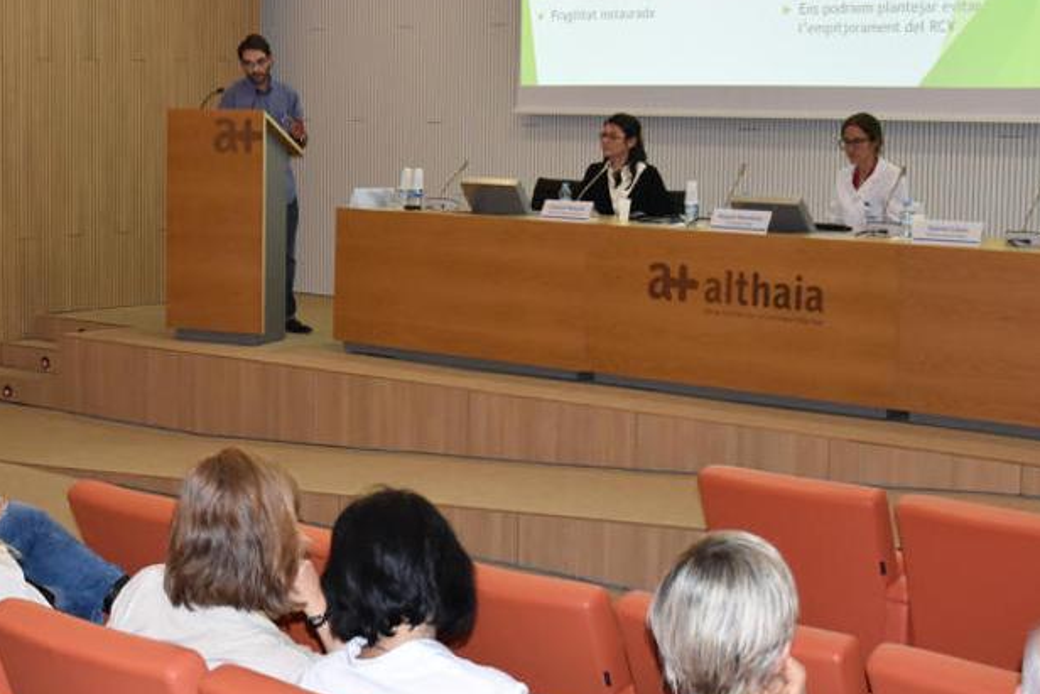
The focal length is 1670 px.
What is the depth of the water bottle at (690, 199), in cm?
741.4
